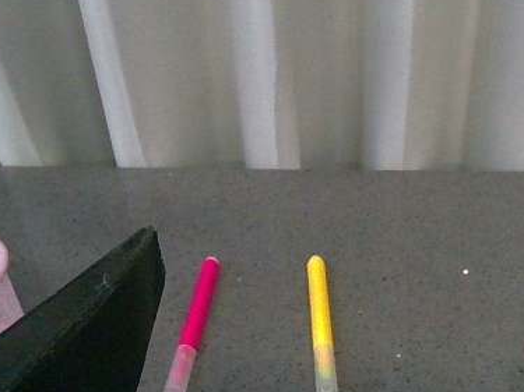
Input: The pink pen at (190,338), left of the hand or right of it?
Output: Pretty sure it's left.
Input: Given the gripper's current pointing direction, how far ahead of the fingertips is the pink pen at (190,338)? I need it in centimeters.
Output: 21.3cm or so.
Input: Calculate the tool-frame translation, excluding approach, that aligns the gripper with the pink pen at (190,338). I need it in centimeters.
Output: It's 12.2cm left and 29.2cm down in the gripper's frame.
